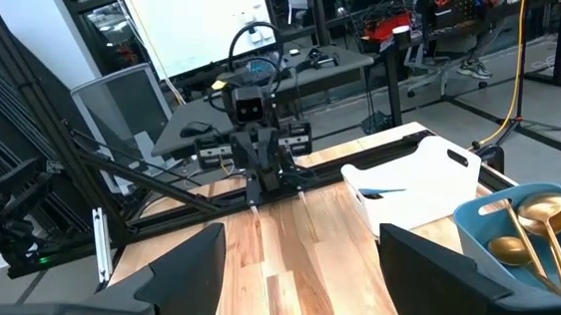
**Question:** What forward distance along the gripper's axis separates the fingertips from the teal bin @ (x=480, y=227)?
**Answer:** 0.287 m

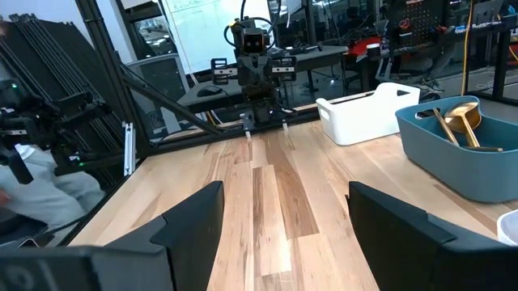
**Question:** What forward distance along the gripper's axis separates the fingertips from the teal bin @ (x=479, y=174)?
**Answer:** 0.174 m

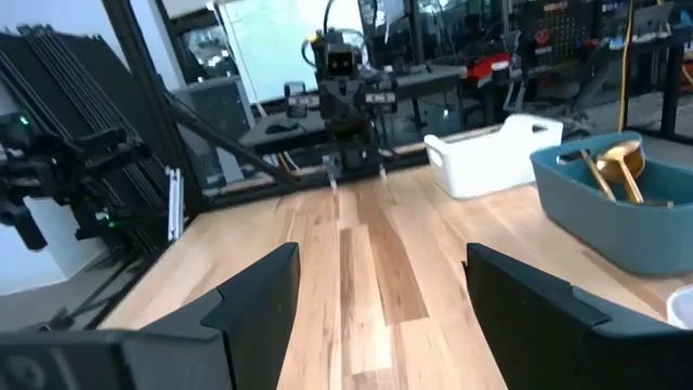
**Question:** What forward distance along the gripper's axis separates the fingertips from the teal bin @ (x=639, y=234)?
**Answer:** 0.174 m

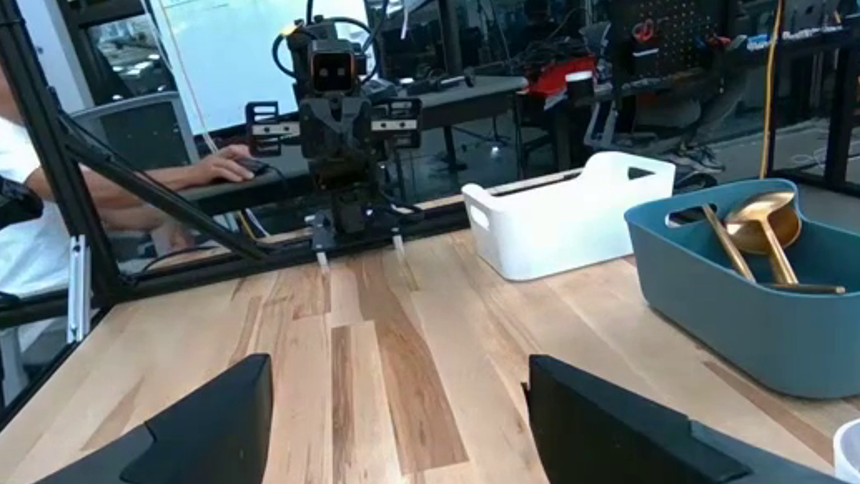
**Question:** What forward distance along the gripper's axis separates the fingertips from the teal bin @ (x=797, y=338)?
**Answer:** 0.174 m

